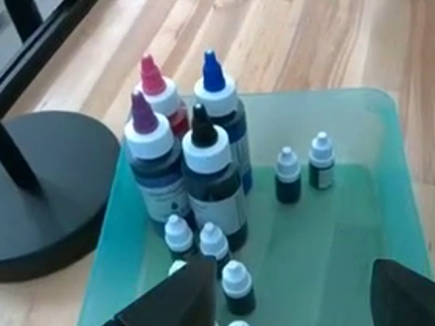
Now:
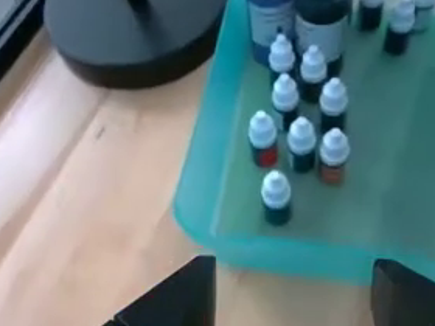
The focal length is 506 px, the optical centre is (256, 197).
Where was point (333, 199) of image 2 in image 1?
out of view
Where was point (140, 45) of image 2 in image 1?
[29, 234]
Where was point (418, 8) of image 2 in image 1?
[318, 168]
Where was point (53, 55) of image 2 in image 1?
out of view
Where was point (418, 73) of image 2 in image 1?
[328, 233]
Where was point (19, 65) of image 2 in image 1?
out of view
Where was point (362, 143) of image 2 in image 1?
[276, 319]
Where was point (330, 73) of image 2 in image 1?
[232, 247]
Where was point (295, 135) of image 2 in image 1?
out of view
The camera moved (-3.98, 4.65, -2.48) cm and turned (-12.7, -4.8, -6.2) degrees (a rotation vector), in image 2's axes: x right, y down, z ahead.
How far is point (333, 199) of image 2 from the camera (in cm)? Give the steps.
Match in image 1: out of view, so can't triangulate
Estimated depth ≈ 33.5 cm
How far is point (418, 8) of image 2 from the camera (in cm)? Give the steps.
Match in image 1: (318, 168)
Lens distortion: small
Without the rotation = (318, 168) rotated by (12.7, 4.8, 6.2) degrees = (374, 61)
Parallax in y = 61 − 8 = 53 px
Pixels from centre = 61 − 197 = -136 px
Depth = (focal length × move down − pixels from centre × move ahead) / parallax = (506 × 4.65 − (-136) × (-2.48)) / 53 = (2352.9 − 337.28) / 53 = 2015.62 / 53 = 38.0 cm
